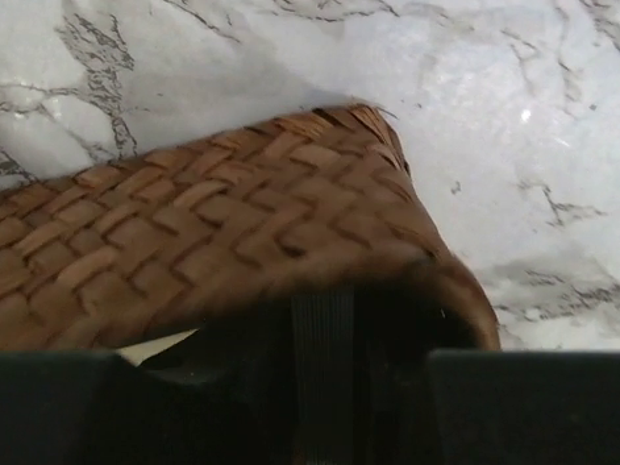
1. lateral delta fingertips to the woven tray at <117, 254>
In metres, please. Round it.
left 0.04 m
2. How far does the camera sit from the woven tray at <117, 254> (metres)? Round it.
0.11 m
